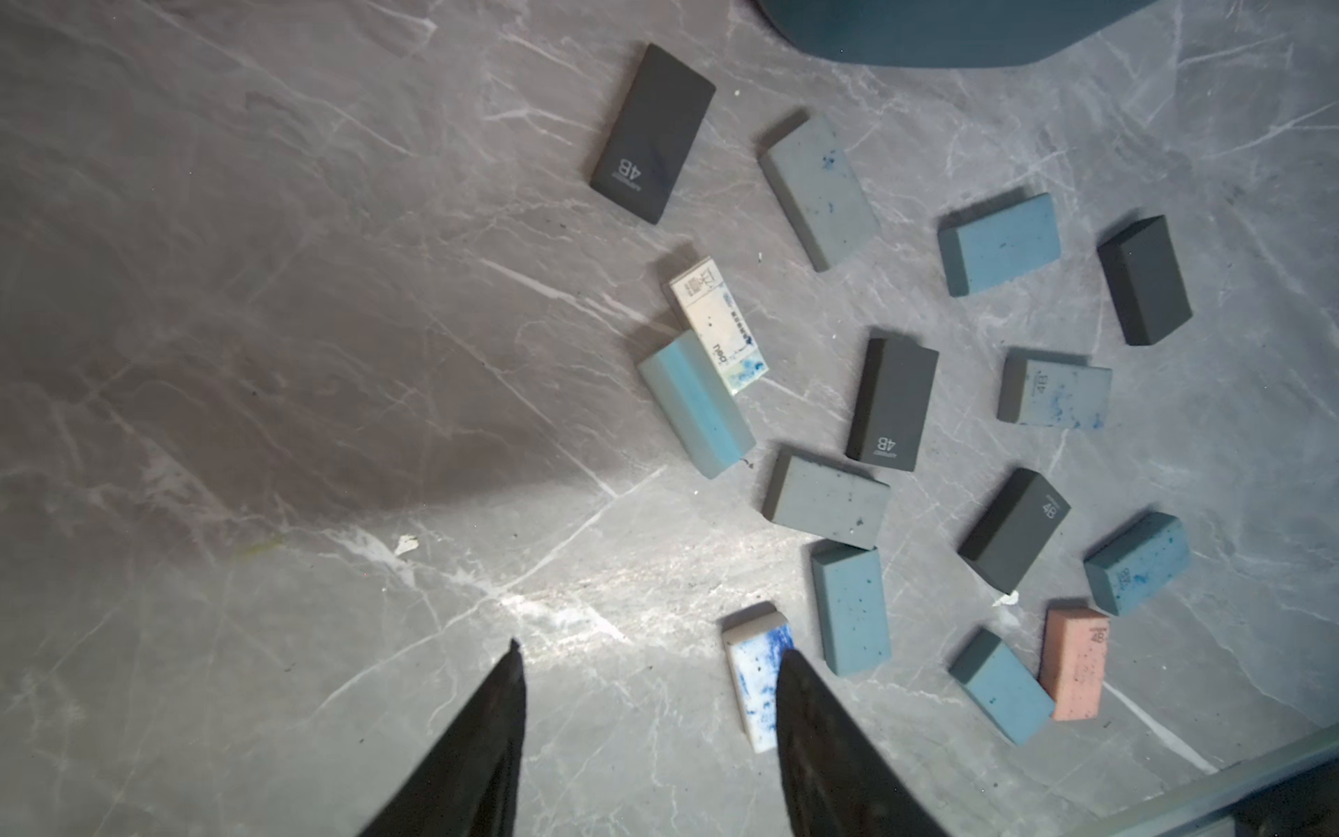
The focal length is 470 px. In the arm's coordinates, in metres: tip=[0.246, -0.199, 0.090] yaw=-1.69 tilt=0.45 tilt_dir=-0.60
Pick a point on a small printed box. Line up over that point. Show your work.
Small printed box: pixel (699, 289)
Spot straight below the gripper: (609, 544)
Error right in the picture ≈ 0.029 m
Error up in the picture ≈ 0.083 m
Picture right, in the arm's axes = (cos(yaw), sin(yaw)) = (cos(-1.69), sin(-1.69)) = (-0.119, -0.993)
Picture up, in the arm's axes = (-sin(yaw), cos(yaw)) = (0.993, -0.119)
Move = error right · picture right + error up · picture up = 0.029 · (-0.119, -0.993) + 0.083 · (0.993, -0.119) = (0.079, -0.039) m
Goal = tip + move = (0.246, -0.199) + (0.079, -0.039) = (0.325, -0.238) m
Distance to move = √(0.079² + (-0.039)²) = 0.088 m
Lined up before the move (within 0.02 m)? 0.088 ≥ 0.02, so no
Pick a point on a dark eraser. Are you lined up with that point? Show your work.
Dark eraser: pixel (671, 94)
Spot straight below the gripper: (609, 544)
Error right in the picture ≈ 0.020 m
Error up in the picture ≈ 0.140 m
Picture right, in the arm's axes = (cos(yaw), sin(yaw)) = (cos(-1.69), sin(-1.69)) = (-0.119, -0.993)
Picture up, in the arm's axes = (-sin(yaw), cos(yaw)) = (0.993, -0.119)
Move = error right · picture right + error up · picture up = 0.020 · (-0.119, -0.993) + 0.140 · (0.993, -0.119) = (0.137, -0.037) m
Goal = tip + move = (0.246, -0.199) + (0.137, -0.037) = (0.383, -0.236) m
Distance to move = √(0.137² + (-0.037)²) = 0.142 m
Lined up (within 0.02 m)? 0.142 ≥ 0.02, so no
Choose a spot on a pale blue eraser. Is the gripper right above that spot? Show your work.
Pale blue eraser: pixel (997, 248)
Spot straight below the gripper: (609, 544)
Error right in the picture ≈ 0.148 m
Error up in the picture ≈ 0.101 m
Picture right, in the arm's axes = (cos(yaw), sin(yaw)) = (cos(-1.69), sin(-1.69)) = (-0.119, -0.993)
Picture up, in the arm's axes = (-sin(yaw), cos(yaw)) = (0.993, -0.119)
Move = error right · picture right + error up · picture up = 0.148 · (-0.119, -0.993) + 0.101 · (0.993, -0.119) = (0.083, -0.159) m
Goal = tip + move = (0.246, -0.199) + (0.083, -0.159) = (0.329, -0.358) m
Distance to move = √(0.083² + (-0.159)²) = 0.179 m
Lined up (within 0.02 m)? 0.179 ≥ 0.02, so no
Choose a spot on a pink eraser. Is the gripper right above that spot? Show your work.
Pink eraser: pixel (1076, 626)
Spot straight below the gripper: (609, 544)
Error right in the picture ≈ 0.204 m
Error up in the picture ≈ -0.046 m
Picture right, in the arm's axes = (cos(yaw), sin(yaw)) = (cos(-1.69), sin(-1.69)) = (-0.119, -0.993)
Picture up, in the arm's axes = (-sin(yaw), cos(yaw)) = (0.993, -0.119)
Move = error right · picture right + error up · picture up = 0.204 · (-0.119, -0.993) + (-0.046) · (0.993, -0.119) = (-0.070, -0.197) m
Goal = tip + move = (0.246, -0.199) + (-0.070, -0.197) = (0.176, -0.396) m
Distance to move = √((-0.070)² + (-0.197)²) = 0.209 m
Lined up (within 0.02 m)? 0.209 ≥ 0.02, so no
